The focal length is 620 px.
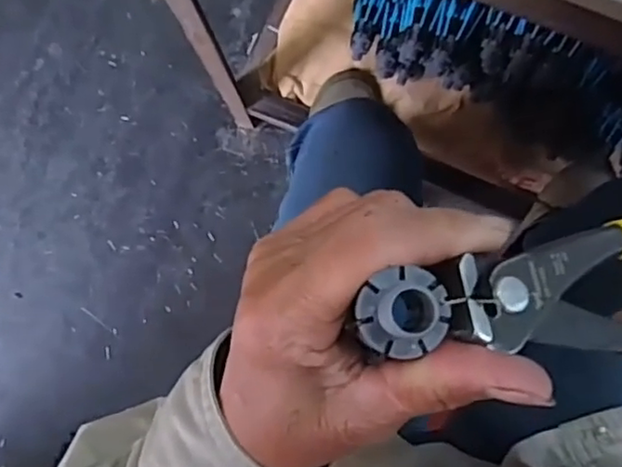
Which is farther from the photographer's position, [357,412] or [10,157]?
[10,157]

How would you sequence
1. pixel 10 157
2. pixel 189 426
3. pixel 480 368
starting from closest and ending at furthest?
pixel 480 368, pixel 189 426, pixel 10 157

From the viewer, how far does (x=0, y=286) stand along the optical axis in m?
1.02

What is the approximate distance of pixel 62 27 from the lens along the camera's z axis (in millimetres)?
1035

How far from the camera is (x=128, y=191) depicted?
103.0 cm

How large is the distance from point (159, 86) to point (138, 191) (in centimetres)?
17.9

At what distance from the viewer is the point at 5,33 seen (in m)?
1.03

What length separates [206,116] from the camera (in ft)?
3.38

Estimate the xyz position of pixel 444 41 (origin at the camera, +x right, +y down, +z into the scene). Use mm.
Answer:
(144, -207, 681)

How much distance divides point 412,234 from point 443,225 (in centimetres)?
1.1

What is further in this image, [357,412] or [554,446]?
[554,446]

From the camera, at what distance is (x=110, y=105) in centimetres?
102.7

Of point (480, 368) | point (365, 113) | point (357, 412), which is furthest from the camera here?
point (365, 113)

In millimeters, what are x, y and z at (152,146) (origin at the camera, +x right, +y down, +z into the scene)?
(-265, -145, 1024)

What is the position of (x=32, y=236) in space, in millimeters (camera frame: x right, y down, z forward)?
(-471, 6, 1024)

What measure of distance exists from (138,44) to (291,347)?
0.97 metres

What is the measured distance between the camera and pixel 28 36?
1033mm

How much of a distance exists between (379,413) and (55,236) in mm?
953

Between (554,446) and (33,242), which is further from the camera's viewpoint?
(33,242)

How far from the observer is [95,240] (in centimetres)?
102.7

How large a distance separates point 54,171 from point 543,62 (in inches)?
30.21

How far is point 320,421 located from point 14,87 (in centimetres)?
103.3

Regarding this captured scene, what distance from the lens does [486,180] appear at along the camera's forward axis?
0.92 meters
